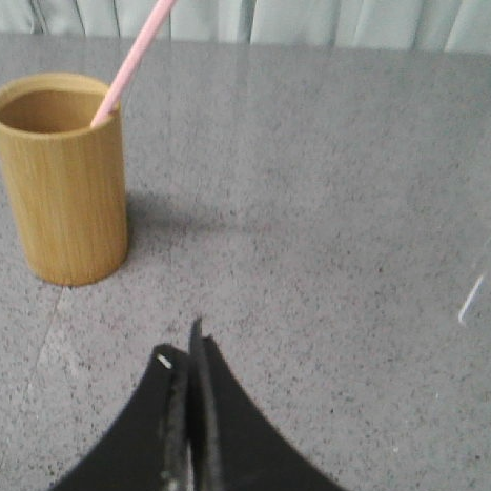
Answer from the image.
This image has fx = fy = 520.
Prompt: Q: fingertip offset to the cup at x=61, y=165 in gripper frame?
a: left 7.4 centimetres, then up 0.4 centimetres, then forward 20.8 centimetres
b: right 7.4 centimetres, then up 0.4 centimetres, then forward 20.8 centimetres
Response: a: left 7.4 centimetres, then up 0.4 centimetres, then forward 20.8 centimetres

